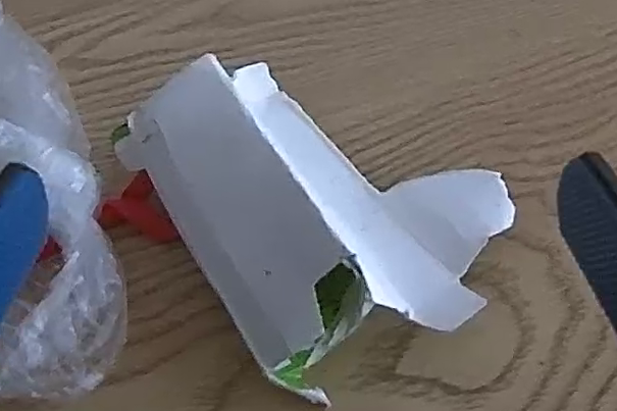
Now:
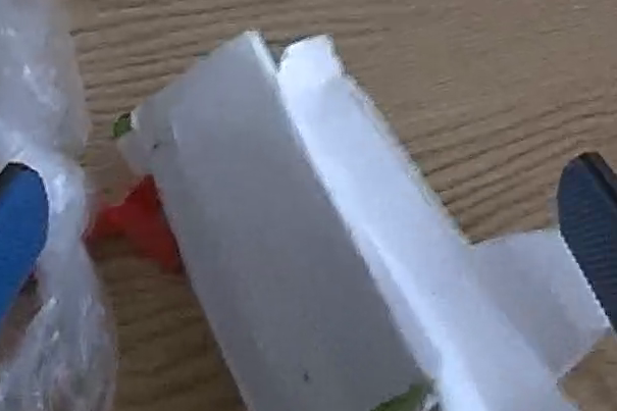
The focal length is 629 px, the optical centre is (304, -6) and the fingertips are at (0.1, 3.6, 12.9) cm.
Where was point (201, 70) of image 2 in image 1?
[176, 82]
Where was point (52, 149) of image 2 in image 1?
[69, 149]
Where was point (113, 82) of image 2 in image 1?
[103, 118]
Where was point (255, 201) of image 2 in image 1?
[225, 169]
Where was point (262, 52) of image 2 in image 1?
[220, 67]
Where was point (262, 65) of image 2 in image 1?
[221, 75]
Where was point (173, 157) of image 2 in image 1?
[161, 144]
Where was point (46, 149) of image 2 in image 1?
[64, 149]
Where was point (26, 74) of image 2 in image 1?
[45, 97]
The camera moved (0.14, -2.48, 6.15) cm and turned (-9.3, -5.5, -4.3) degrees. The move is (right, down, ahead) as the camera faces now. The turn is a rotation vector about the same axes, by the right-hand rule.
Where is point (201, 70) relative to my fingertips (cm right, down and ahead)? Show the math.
Match in image 1: (176, 82)
Lens distortion: small
With the camera's turn undone = (176, 82) rotated by (9.3, 5.5, 4.3) degrees = (236, -29)
Parallax in y = -29 - 70 = -99 px
Pixels from centre = -29 - (-6) = -23 px
Depth = (focal length · move down - pixels from centre · move ahead) / parallax = (629 · (-2.48) - (-23) · 6.15) / (-99) = (-1559.92 - (-141.45)) / (-99) = -1418.47 / (-99) = 14.3 cm
Right of the camera = (x - centre x) · depth / focal length = (201 - 304) · 14.3 / 629 = -2.3 cm
Down from the camera = (y - centre y) · depth / focal length = (70 - (-6)) · 14.3 / 629 = 1.7 cm
From the fingertips = (right, down, depth) - fingertips = (-2.3, 1.7, 14.3) - (0.1, 3.6, 12.9) = (-2.4, -1.9, 1.4) cm
Would the fingertips close on that exact spot? no
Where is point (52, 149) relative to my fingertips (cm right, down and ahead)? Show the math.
Match in image 1: (69, 149)
Lens distortion: large, but it has little effect on this depth
With the camera's turn undone = (69, 149) rotated by (9.3, 5.5, 4.3) degrees = (134, 26)
Parallax in y = 26 - 149 = -123 px
Pixels from centre = 26 - (-6) = 32 px
Depth = (focal length · move down - pixels from centre · move ahead) / parallax = (629 · (-2.48) - 32 · 6.15) / (-123) = (-1559.92 - 196.8) / (-123) = -1756.72 / (-123) = 14.3 cm
Right of the camera ≈ -6.2 cm
Down from the camera ≈ 3.8 cm
From the fingertips = (right, down, depth) - fingertips = (-6.2, 3.8, 14.3) - (0.1, 3.6, 12.9) = (-6.3, 0.2, 1.4) cm
Would the fingertips close on that exact spot? no
